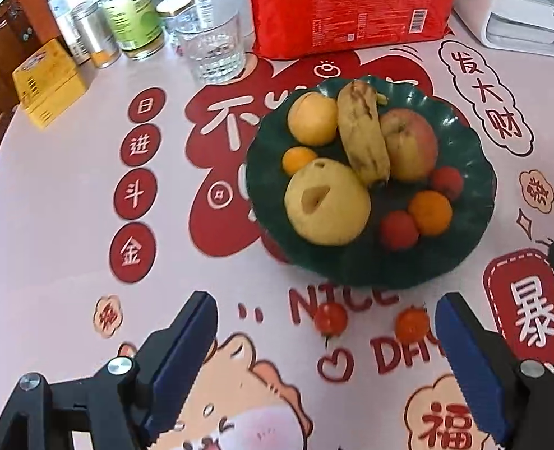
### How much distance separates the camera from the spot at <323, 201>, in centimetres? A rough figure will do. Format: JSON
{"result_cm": 26}

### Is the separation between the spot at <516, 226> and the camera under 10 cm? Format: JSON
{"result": false}

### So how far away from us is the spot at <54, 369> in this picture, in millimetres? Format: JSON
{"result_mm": 275}

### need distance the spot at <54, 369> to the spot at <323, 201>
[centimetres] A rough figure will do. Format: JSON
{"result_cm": 31}

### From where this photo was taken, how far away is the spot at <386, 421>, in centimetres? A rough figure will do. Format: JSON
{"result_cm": 23}

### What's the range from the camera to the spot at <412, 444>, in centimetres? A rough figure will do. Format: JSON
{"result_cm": 22}

